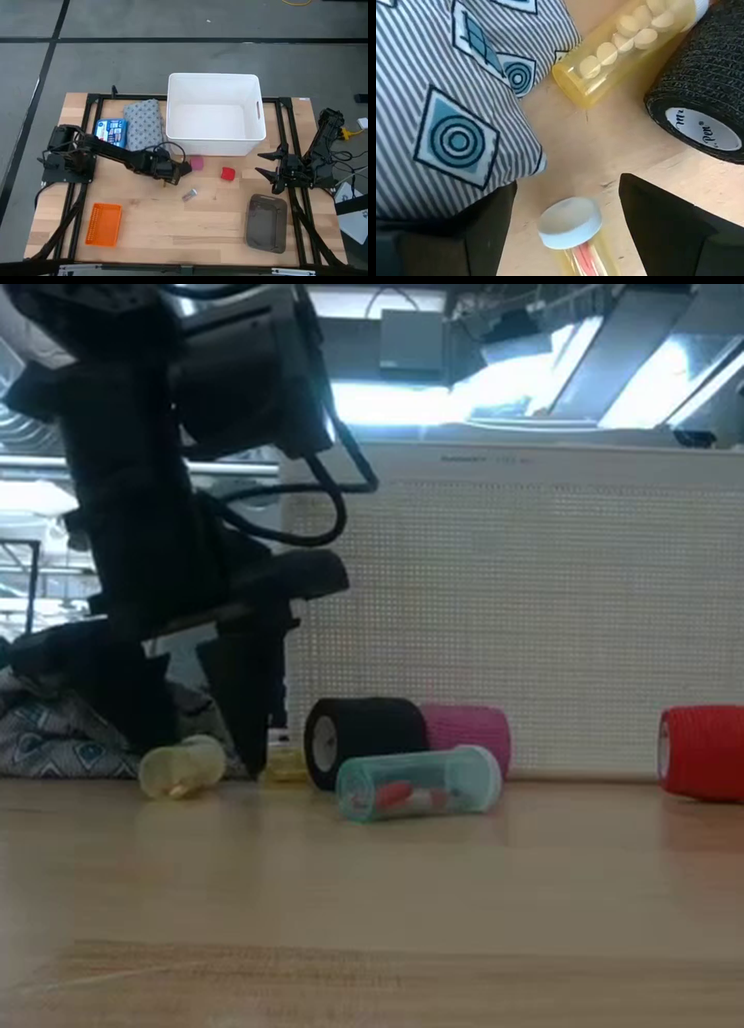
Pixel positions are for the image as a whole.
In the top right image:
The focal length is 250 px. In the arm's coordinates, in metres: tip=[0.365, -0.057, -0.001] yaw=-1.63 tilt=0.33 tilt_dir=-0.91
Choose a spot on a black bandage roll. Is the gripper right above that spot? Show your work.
Black bandage roll: at (719, 84)
Spot straight below the gripper: (557, 178)
Gap right in the picture ≈ 0.047 m
Gap up in the picture ≈ 0.042 m
Picture right, in the arm's axes = (cos(yaw), sin(yaw)) = (cos(-1.63), sin(-1.63)) = (-0.059, -0.998)
Picture up, in the arm's axes = (-sin(yaw), cos(yaw)) = (0.998, -0.059)
Move = gap right * picture right + gap up * picture up = 0.047 * (-0.059, -0.998) + 0.042 * (0.998, -0.059) = (0.039, -0.049) m
New position = tip + move = (0.365, -0.057) + (0.039, -0.049) = (0.404, -0.106) m
Length of the move = sqrt(0.039^2 + (-0.049)^2) = 0.063 m
Lined up (within 0.02 m)? 0.063 >= 0.02, so no
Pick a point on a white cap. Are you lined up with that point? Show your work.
White cap: at (569, 235)
Spot straight below the gripper: (557, 178)
Gap right in the picture ≈ 0.000 m
Gap up in the picture ≈ -0.020 m
Picture right, in the arm's axes = (cos(yaw), sin(yaw)) = (cos(-1.63), sin(-1.63)) = (-0.059, -0.998)
Picture up, in the arm's axes = (-sin(yaw), cos(yaw)) = (0.998, -0.059)
Move = gap right * picture right + gap up * picture up = 0.000 * (-0.059, -0.998) + (-0.020) * (0.998, -0.059) = (-0.020, 0.001) m
New position = tip + move = (0.365, -0.057) + (-0.020, 0.001) = (0.345, -0.056) m
Length of the move = sqrt((-0.020)^2 + 0.001^2) = 0.02002 m
Lined up (within 0.02 m)? 0.02002 >= 0.02, so no
